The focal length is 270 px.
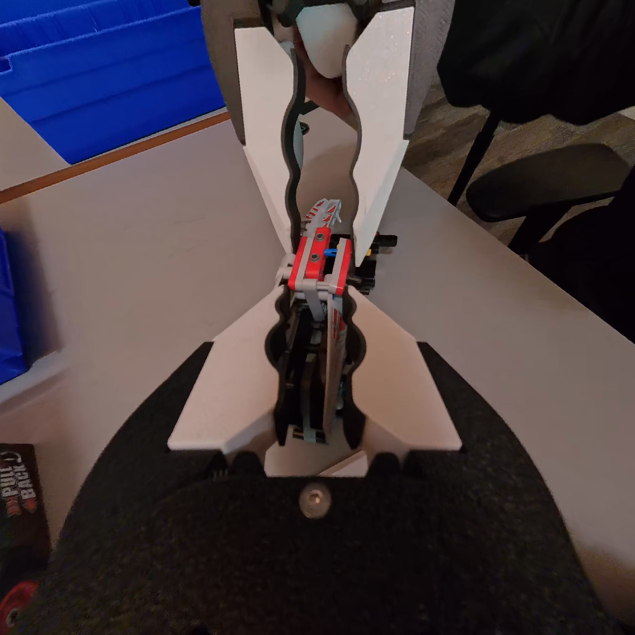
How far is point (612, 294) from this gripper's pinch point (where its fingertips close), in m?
0.315

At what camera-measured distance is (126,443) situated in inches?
2.49

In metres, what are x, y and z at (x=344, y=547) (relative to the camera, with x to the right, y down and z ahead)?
(0.005, 0.038, 0.044)

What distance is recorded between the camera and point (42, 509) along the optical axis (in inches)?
6.93

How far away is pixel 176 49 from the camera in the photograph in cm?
31.3

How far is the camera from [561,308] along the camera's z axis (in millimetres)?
238

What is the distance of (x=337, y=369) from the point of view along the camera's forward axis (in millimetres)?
149

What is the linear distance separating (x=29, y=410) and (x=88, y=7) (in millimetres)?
538

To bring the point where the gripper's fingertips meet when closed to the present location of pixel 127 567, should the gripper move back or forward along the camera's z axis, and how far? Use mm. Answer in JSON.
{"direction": "back", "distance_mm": 111}

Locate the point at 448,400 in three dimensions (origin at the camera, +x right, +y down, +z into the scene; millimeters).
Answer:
(36, 23, 74)

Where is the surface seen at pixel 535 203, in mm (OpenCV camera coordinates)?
(282, -147, 344)

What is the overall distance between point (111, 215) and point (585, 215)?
22.52 inches

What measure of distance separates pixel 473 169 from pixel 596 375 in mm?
657

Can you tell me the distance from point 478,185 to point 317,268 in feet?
1.152

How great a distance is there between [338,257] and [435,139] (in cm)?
187.8

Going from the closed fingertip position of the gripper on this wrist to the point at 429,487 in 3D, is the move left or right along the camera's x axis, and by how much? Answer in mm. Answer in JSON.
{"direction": "right", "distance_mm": 22}

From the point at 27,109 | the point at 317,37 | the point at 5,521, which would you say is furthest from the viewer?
the point at 27,109

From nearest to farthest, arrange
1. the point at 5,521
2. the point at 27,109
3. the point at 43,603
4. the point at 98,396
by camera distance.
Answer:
the point at 43,603
the point at 5,521
the point at 98,396
the point at 27,109

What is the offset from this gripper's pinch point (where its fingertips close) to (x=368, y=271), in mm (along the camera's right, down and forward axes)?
(34, -16, 27)

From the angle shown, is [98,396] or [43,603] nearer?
[43,603]

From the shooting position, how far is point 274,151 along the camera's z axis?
0.127 m

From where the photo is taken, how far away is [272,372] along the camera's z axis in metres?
0.083

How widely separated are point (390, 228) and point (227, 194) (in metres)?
0.190

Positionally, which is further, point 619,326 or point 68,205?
point 68,205

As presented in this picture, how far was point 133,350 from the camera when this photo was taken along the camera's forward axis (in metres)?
0.227

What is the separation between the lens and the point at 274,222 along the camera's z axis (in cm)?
15.0

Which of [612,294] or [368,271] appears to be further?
[612,294]
